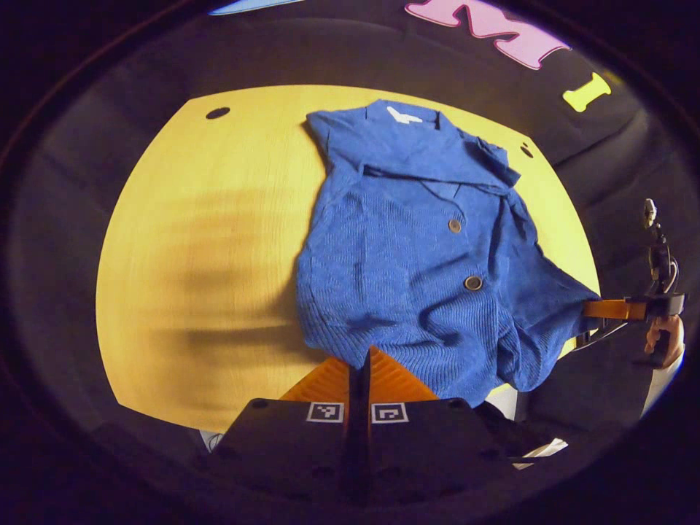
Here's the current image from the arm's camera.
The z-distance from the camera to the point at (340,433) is 5.7 cm.
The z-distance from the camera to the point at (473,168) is 36.8 cm.
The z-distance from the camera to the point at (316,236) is 28.3 cm.
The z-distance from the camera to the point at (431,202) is 32.8 cm.
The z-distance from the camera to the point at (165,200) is 29.6 cm.
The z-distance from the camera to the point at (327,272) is 26.5 cm.
